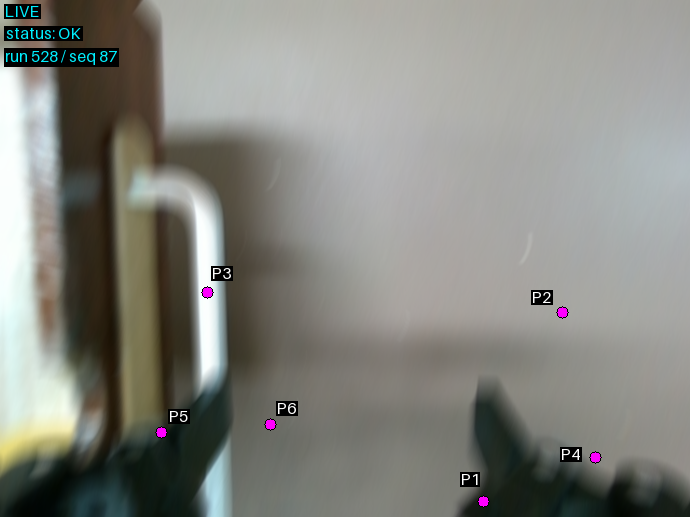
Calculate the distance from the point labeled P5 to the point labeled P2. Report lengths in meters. 0.272 m
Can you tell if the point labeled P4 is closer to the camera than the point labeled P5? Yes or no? no
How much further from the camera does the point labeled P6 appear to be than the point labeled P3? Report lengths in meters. 0.152 m
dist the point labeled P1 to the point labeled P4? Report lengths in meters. 0.282 m
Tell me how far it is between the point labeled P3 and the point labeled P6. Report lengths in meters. 0.188 m
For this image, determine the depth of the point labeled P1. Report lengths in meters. 0.083 m
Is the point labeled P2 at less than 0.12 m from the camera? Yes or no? no
